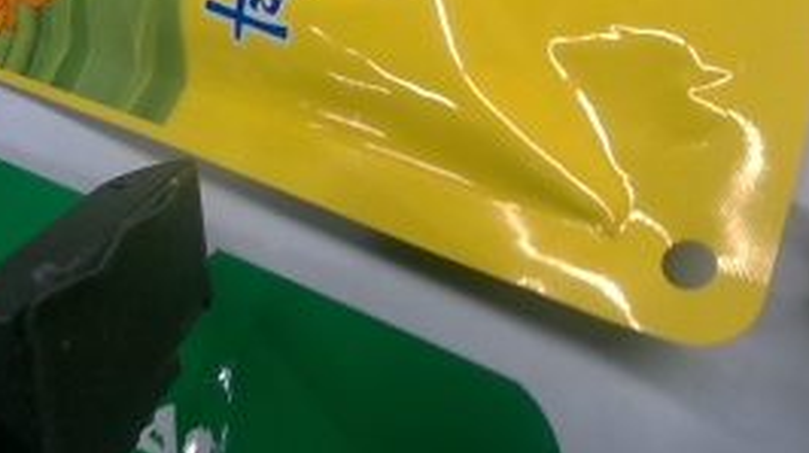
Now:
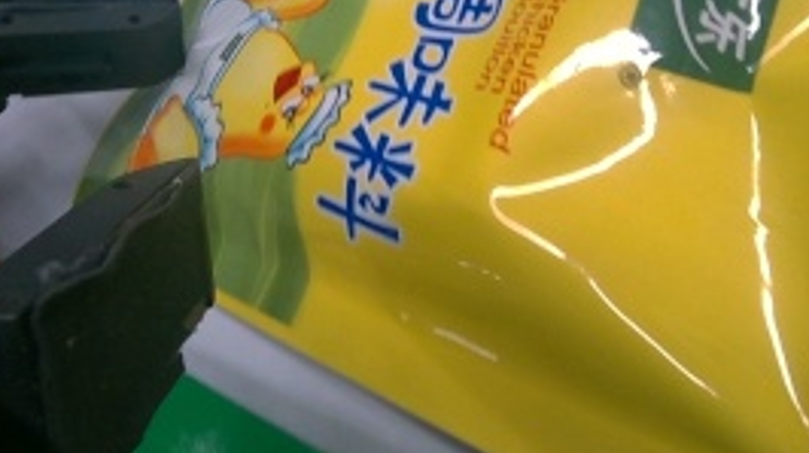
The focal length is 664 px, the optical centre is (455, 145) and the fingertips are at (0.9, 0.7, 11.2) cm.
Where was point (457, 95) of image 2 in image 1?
out of view
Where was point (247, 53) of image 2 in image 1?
out of view
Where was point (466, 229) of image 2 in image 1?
[354, 26]
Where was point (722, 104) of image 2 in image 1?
out of view
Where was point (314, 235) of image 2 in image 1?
[197, 38]
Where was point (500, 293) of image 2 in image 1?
[376, 80]
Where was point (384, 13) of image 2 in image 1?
out of view
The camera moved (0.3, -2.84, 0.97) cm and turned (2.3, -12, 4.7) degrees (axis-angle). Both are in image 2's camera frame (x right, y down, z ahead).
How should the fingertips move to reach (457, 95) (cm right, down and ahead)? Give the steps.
Same point in image 1: out of view, so can't triangulate
Depth by eye ~ 11.5 cm
Right of the camera = (x - centre x) * depth / focal length = (457 - 455) * 11.5 / 664 = 0.0 cm
Down from the camera = (y - centre y) * depth / focal length = (95 - 145) * 11.5 / 664 = -0.9 cm
Offset = (right, down, depth) - fingertips = (0.0, -0.9, 11.5) - (0.9, 0.7, 11.2) = (-0.9, -1.6, 0.3) cm
Between the fingers? maybe
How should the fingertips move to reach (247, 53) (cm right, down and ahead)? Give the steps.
Same point in image 1: out of view, so can't triangulate
Depth by eye ~ 14.4 cm
Right of the camera = (x - centre x) * depth / focal length = (247 - 455) * 14.4 / 664 = -4.5 cm
Down from the camera = (y - centre y) * depth / focal length = (53 - 145) * 14.4 / 664 = -2.0 cm
Offset = (right, down, depth) - fingertips = (-4.5, -2.0, 14.4) - (0.9, 0.7, 11.2) = (-5.4, -2.7, 3.2) cm
Between the fingers? no
